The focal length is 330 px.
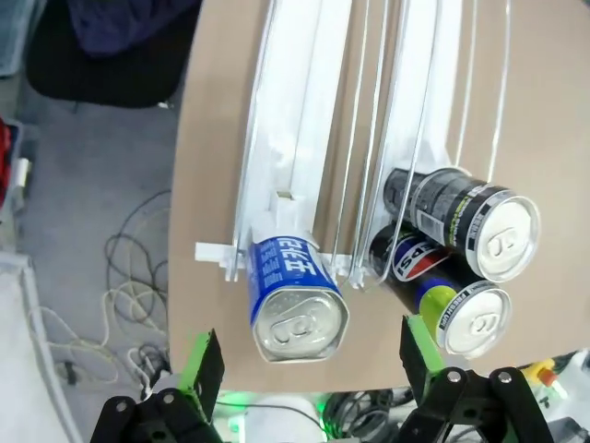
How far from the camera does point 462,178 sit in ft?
0.672

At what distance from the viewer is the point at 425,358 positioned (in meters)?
0.108

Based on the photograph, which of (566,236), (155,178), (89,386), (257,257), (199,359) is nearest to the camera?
(199,359)

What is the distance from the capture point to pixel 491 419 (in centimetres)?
8.4

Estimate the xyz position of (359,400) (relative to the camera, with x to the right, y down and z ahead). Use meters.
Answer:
(0.104, 0.287, 0.541)

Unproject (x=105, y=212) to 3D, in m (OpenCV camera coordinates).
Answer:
(-0.762, -0.101, 1.140)

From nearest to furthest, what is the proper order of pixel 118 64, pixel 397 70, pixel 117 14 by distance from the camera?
pixel 397 70 → pixel 117 14 → pixel 118 64

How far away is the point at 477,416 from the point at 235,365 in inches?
11.66

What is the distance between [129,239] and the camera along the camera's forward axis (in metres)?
1.187

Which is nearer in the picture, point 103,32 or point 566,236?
point 566,236

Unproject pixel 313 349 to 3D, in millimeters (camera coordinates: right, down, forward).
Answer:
(7, 60, 175)

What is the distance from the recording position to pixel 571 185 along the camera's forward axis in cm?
35.0

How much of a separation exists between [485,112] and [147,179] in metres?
1.141

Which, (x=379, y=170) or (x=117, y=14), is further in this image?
(x=117, y=14)

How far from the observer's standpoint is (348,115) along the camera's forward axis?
275 millimetres

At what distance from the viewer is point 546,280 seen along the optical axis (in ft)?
1.288

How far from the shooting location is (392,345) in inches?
14.53

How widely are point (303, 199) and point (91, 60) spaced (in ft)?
2.385

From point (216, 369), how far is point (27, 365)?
1708 mm

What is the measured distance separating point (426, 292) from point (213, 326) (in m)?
0.211

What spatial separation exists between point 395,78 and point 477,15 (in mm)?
137

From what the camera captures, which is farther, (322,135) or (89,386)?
(89,386)

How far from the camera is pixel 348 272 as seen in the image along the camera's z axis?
318mm
